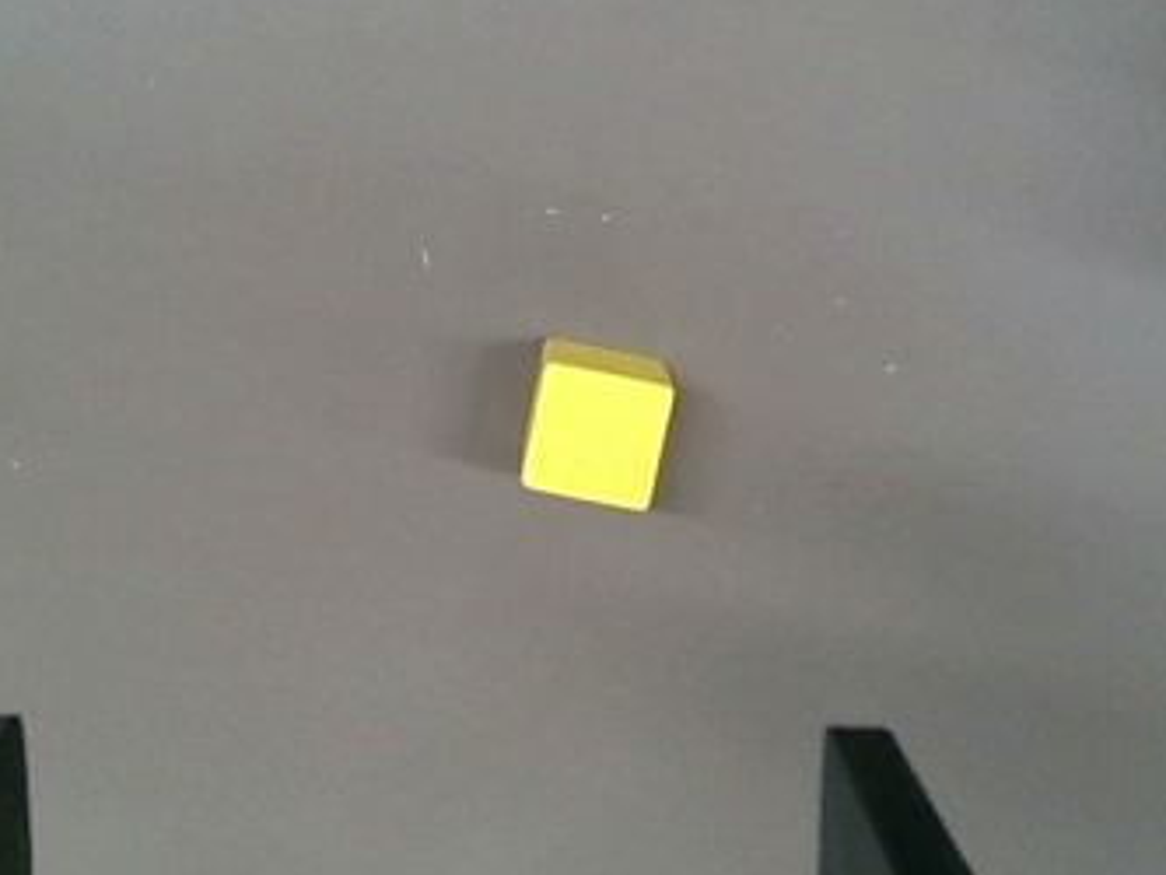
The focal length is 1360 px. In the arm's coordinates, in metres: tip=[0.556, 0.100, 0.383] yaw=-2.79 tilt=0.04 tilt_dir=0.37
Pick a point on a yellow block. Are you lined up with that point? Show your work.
Yellow block: at (600, 400)
Going straight down, the gripper lands at: (528, 304)
Gap right in the image ≈ 0.027 m
Gap up in the image ≈ -0.030 m
Image right, in the arm's axes = (cos(yaw), sin(yaw)) = (cos(-2.79), sin(-2.79)) = (-0.939, -0.344)
Image up, in the arm's axes = (-sin(yaw), cos(yaw)) = (0.344, -0.939)
Move = gap right × image right + gap up × image up = 0.027 × (-0.939, -0.344) + (-0.030) × (0.344, -0.939) = (-0.036, 0.019) m
Target = tip + move = (0.556, 0.100) + (-0.036, 0.019) = (0.520, 0.119) m
Distance to move = √((-0.036)² + 0.019²) = 0.041 m
Lined up (within 0.02 m)? 0.041 ≥ 0.02, so no
